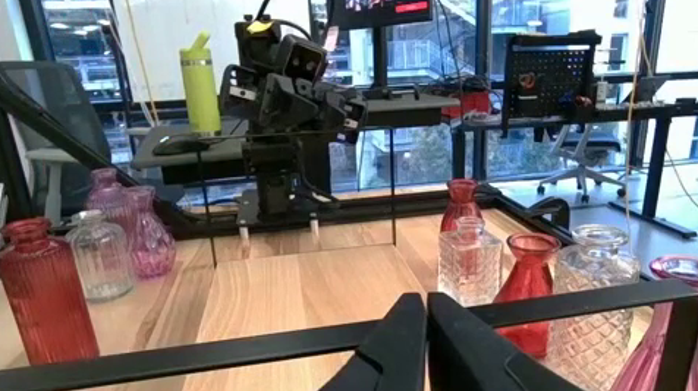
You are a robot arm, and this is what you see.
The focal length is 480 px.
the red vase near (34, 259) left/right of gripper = Left.
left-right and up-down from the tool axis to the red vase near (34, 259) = 28.6 cm left and 9.9 cm down.
